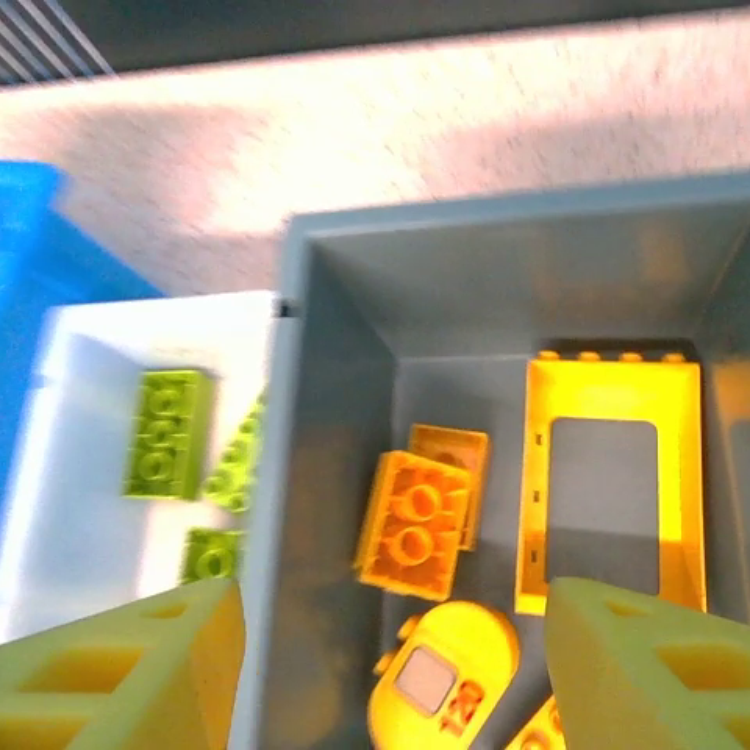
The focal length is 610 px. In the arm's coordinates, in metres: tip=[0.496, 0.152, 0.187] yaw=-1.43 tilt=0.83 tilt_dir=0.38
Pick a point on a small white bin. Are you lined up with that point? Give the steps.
Small white bin: pixel (53, 516)
Spot straight below the gripper: (500, 601)
Gap right in the picture ≈ -0.181 m
Gap up in the picture ≈ 0.037 m
Picture right, in the arm's axes = (cos(yaw), sin(yaw)) = (cos(-1.43), sin(-1.43)) = (0.140, -0.990)
Picture up, in the arm's axes = (-sin(yaw), cos(yaw)) = (0.990, 0.140)
Move = gap right × picture right + gap up × picture up = -0.181 × (0.140, -0.990) + 0.037 × (0.990, 0.140) = (0.011, 0.184) m
Goal = tip + move = (0.496, 0.152) + (0.011, 0.184) = (0.507, 0.336) m
Distance to move = √(0.011² + 0.184²) = 0.184 m
Lined up (within 0.02 m)? 0.184 ≥ 0.02, so no
